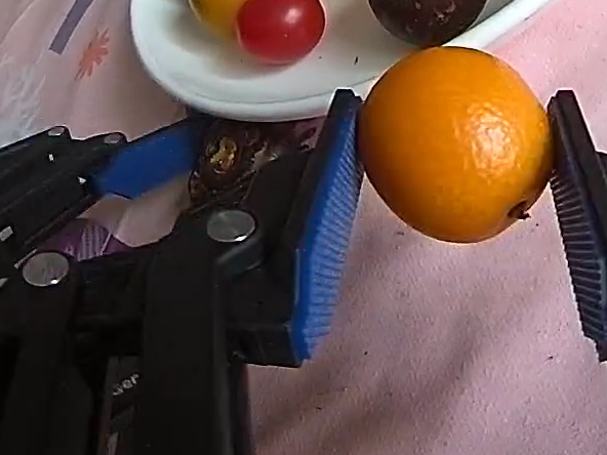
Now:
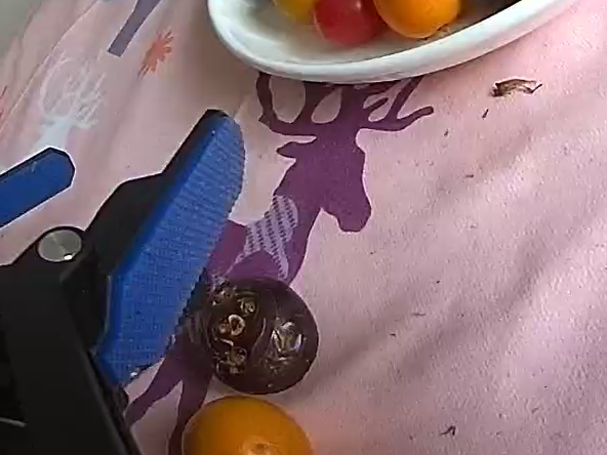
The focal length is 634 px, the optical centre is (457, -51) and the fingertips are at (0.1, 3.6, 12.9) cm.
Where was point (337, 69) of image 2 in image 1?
[248, 102]
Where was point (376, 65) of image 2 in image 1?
[291, 98]
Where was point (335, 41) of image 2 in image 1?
[260, 59]
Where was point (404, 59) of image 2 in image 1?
[321, 93]
